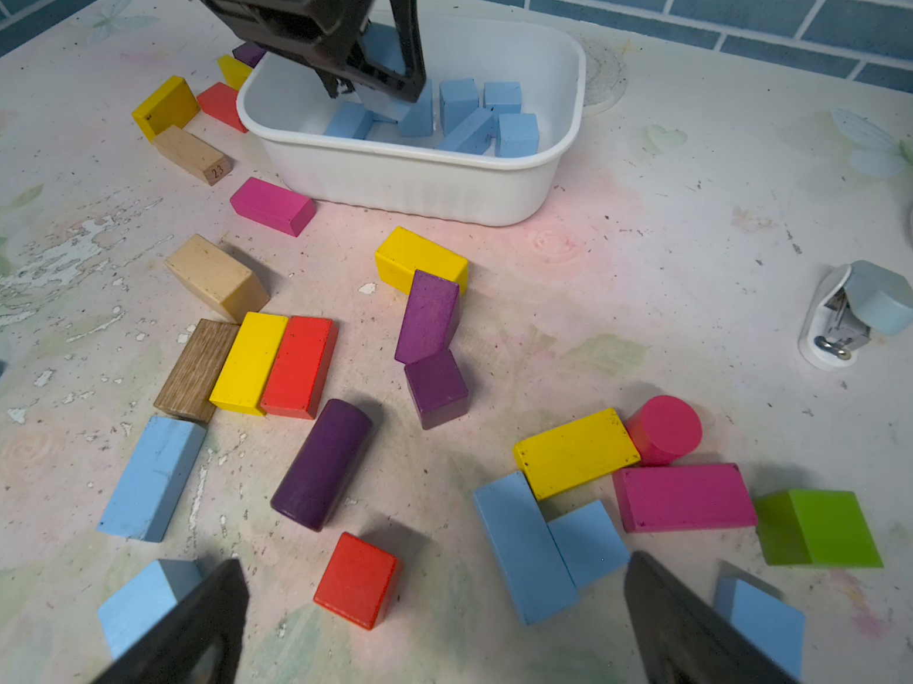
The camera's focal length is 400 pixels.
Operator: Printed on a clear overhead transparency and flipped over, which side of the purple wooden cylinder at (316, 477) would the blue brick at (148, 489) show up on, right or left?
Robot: Right
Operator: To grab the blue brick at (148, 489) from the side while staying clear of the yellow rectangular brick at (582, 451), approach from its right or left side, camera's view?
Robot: Left
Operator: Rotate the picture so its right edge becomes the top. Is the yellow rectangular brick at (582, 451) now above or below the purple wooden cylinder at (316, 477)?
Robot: Above
